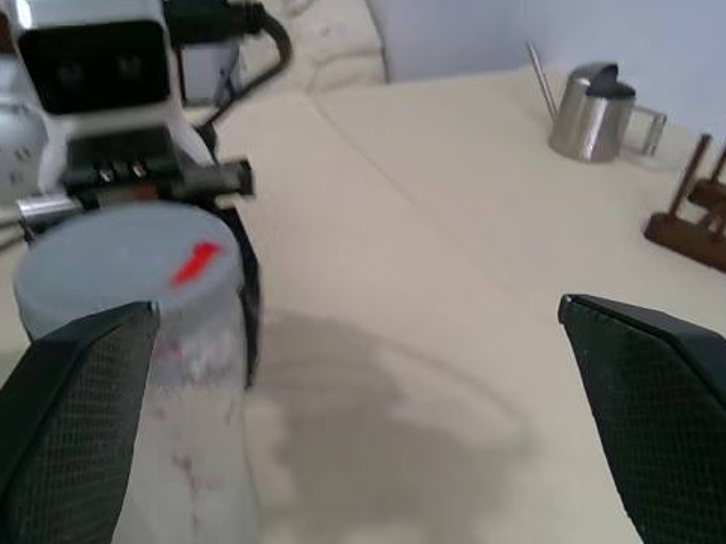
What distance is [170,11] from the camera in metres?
0.18

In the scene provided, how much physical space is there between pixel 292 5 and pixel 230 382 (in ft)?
4.32

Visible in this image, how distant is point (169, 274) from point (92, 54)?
0.08 meters

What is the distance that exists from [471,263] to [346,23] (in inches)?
37.99

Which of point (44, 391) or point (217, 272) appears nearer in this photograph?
point (44, 391)

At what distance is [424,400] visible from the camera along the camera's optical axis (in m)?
0.36

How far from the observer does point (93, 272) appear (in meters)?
0.13

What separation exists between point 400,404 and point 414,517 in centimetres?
7.2

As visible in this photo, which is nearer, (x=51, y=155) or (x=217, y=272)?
(x=217, y=272)

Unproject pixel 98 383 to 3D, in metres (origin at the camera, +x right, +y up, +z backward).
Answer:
(-0.034, -0.015, -0.076)

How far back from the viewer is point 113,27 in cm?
15.9

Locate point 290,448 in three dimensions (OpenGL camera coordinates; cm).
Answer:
(-4.0, -9.6, -32.5)

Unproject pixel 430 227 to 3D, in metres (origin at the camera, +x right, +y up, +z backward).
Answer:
(0.057, 0.039, -0.520)

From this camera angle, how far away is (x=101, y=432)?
7.6 centimetres

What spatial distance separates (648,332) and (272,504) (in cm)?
25.5

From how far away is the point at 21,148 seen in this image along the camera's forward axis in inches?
9.60

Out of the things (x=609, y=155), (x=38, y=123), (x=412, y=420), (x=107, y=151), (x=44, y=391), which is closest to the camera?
(x=44, y=391)

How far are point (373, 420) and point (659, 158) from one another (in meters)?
0.49

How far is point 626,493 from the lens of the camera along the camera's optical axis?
0.287ft

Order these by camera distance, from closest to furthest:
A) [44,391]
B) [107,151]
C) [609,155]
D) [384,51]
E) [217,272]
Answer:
[44,391] < [217,272] < [107,151] < [609,155] < [384,51]

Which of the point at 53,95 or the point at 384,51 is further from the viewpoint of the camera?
the point at 384,51

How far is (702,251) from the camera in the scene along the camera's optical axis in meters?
0.50

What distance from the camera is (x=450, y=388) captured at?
1.222ft
